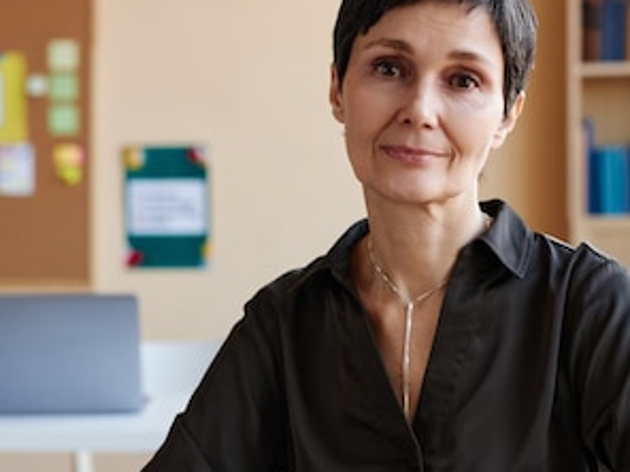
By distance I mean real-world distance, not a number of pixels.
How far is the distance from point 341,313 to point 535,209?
3926 mm

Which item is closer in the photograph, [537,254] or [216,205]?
[537,254]

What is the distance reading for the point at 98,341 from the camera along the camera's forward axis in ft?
10.3

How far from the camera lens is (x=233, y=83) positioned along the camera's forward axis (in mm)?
5846

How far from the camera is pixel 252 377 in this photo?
180cm

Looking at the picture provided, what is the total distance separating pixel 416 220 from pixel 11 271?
4.33 m

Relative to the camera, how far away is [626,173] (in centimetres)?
530

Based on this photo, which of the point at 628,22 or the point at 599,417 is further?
the point at 628,22

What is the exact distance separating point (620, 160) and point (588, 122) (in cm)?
16

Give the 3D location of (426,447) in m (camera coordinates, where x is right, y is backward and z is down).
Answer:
(0.12, -1.73, 0.22)

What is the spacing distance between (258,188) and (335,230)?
0.31 meters

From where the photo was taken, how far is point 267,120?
5.82 meters

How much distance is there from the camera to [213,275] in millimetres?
5877

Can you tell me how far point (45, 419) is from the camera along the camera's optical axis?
3.11 m

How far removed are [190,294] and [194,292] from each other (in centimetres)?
2

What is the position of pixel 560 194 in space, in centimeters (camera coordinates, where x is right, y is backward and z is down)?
(83, -563, -14)

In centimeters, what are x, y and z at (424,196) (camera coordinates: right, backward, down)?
(11, -171, -4)

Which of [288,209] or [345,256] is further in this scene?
[288,209]

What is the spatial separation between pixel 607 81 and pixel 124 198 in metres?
1.73

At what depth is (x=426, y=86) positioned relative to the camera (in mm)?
1686

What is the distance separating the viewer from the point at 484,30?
1700mm
